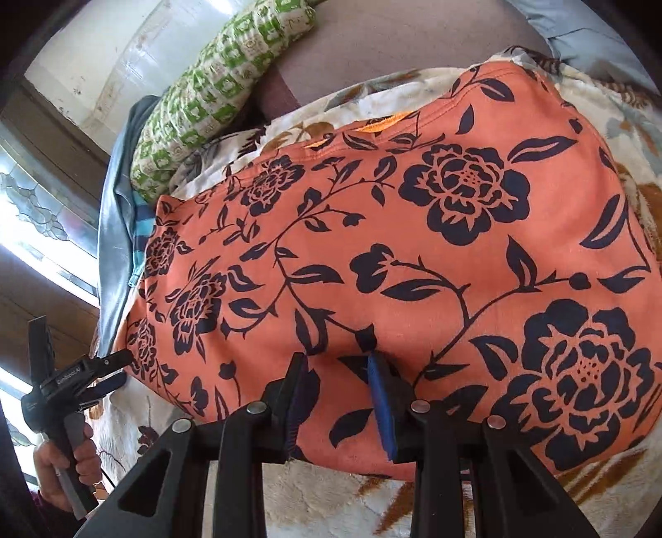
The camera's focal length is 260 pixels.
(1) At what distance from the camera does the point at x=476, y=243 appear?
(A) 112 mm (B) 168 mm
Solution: A
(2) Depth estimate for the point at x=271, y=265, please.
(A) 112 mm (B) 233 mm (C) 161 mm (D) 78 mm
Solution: C
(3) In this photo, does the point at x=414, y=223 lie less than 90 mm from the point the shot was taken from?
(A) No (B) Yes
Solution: A
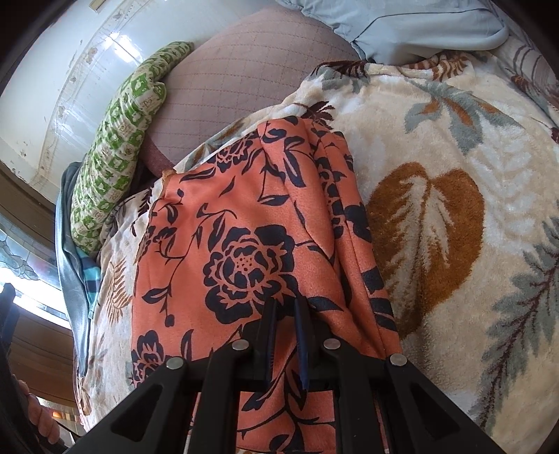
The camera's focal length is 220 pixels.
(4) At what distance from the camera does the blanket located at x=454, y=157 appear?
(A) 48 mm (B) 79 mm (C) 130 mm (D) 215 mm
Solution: C
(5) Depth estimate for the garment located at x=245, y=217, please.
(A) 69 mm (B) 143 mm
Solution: B
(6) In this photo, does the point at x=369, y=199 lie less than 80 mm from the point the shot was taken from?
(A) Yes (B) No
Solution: B
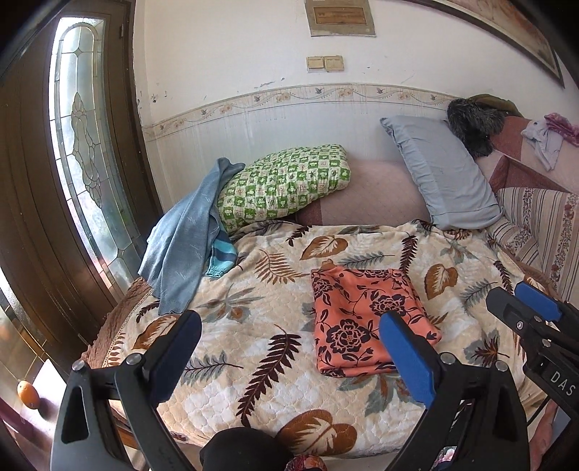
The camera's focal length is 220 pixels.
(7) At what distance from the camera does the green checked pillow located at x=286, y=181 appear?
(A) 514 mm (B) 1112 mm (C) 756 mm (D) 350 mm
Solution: C
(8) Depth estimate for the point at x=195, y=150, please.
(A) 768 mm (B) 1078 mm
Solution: B
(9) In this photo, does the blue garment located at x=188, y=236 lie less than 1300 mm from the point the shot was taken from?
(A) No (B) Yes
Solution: B
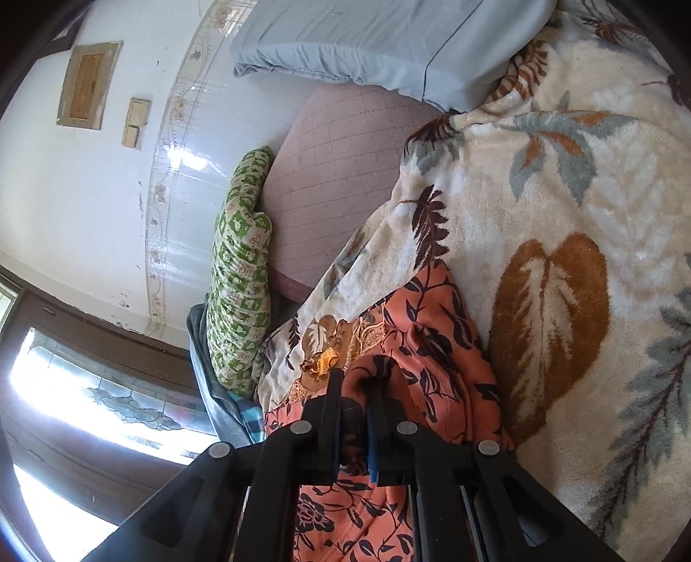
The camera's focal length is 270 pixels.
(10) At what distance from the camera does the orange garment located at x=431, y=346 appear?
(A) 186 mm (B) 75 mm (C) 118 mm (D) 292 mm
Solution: A
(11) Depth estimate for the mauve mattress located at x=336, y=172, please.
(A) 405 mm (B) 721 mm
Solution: A
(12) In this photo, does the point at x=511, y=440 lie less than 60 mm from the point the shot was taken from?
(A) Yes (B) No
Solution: B
